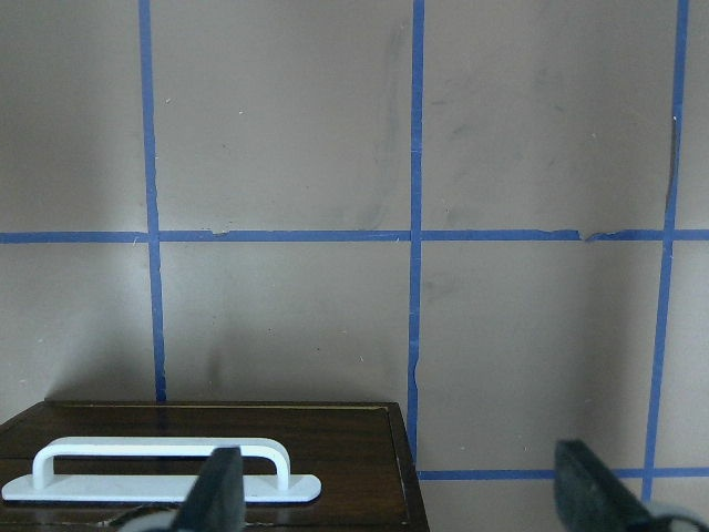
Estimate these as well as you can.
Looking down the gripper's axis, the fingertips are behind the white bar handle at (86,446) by 17.6 cm.
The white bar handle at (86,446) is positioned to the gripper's left.
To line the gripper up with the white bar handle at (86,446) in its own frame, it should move 19.3 cm left and 7.8 cm down.
